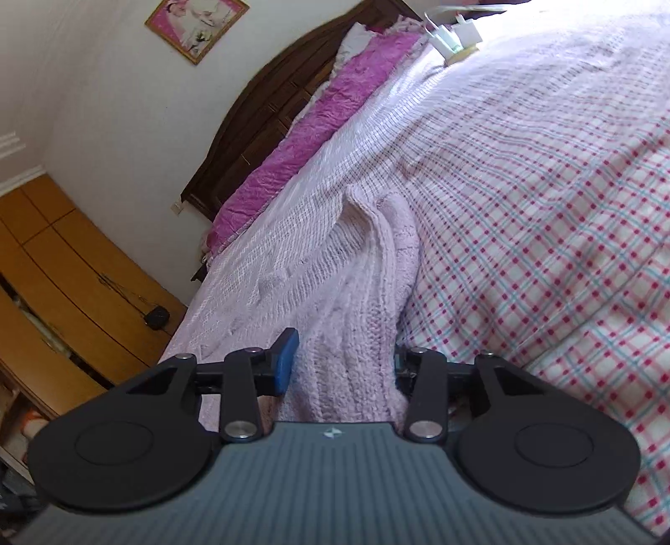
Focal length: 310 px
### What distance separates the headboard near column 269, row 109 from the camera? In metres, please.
1.879 m

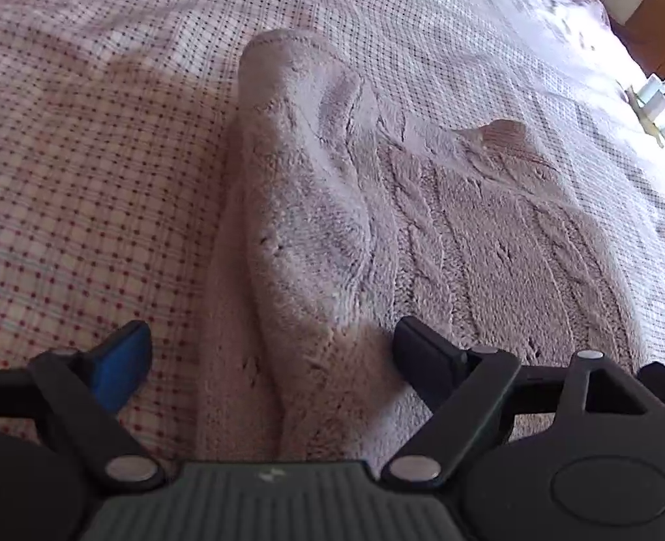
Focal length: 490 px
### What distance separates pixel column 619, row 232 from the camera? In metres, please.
0.398 m

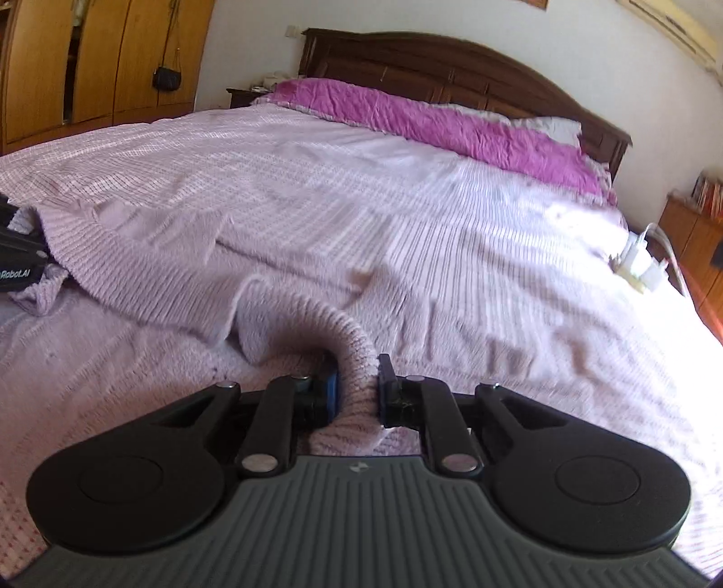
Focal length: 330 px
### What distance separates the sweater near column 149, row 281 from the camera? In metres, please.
0.141 m

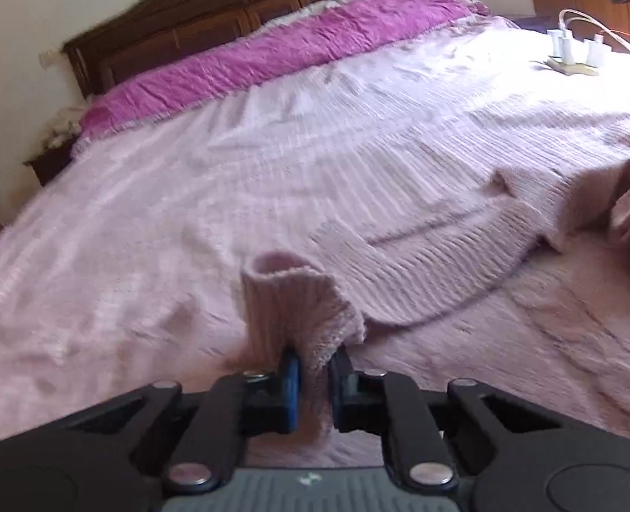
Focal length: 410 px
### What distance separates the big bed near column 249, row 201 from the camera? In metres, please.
0.435 m

